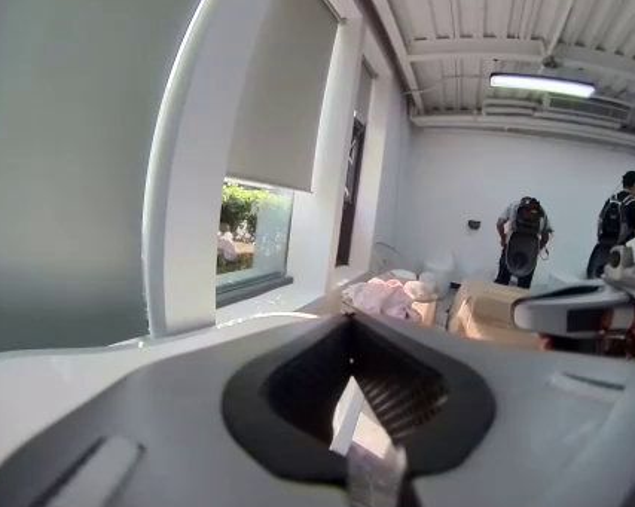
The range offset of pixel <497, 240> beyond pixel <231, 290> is 4.4 ft.
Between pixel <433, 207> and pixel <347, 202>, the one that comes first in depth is pixel <347, 202>.
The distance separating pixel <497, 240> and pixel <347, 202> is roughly 7.6 ft.
